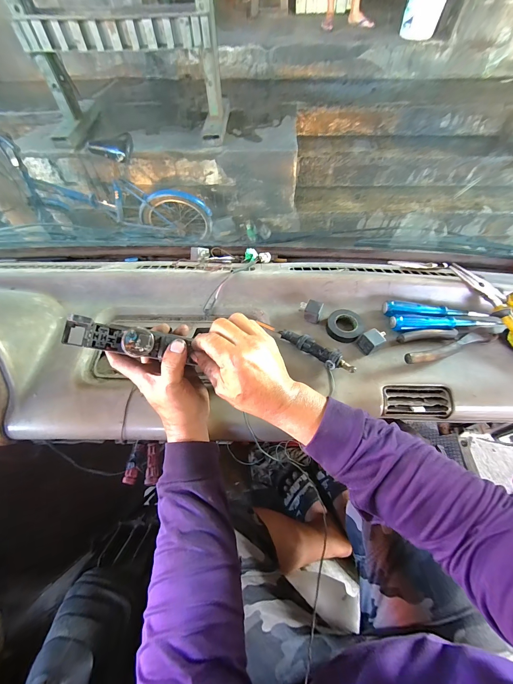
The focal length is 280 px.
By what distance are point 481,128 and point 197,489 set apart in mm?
2391

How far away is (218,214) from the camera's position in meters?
1.873

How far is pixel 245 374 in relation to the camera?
0.968 feet

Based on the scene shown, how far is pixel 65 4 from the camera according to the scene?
1667mm

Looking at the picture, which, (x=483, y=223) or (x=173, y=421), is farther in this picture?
(x=483, y=223)

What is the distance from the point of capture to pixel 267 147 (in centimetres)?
156.1

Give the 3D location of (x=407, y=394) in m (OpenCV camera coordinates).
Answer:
(0.236, 0.081, 0.430)

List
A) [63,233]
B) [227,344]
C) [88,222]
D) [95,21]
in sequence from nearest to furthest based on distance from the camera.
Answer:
[227,344] → [63,233] → [95,21] → [88,222]

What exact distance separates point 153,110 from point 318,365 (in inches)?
101.14

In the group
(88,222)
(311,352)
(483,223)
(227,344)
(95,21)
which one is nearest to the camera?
(227,344)

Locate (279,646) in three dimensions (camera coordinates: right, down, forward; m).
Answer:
(0.032, 0.414, 0.375)

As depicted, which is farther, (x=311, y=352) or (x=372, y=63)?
(x=372, y=63)

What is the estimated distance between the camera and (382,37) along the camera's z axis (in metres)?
1.673

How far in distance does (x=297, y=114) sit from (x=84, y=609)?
7.745ft

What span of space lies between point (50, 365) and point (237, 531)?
1.352 ft

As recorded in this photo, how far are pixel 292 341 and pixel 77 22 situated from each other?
1.890 m

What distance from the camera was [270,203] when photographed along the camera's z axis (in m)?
1.829

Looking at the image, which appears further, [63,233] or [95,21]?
[95,21]

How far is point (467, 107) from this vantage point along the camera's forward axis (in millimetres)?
1585

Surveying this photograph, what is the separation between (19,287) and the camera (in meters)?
0.489

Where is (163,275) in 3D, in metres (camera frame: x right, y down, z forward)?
(-0.166, -0.119, 0.493)

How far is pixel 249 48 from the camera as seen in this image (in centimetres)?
182.8

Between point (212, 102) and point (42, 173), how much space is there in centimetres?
111.0
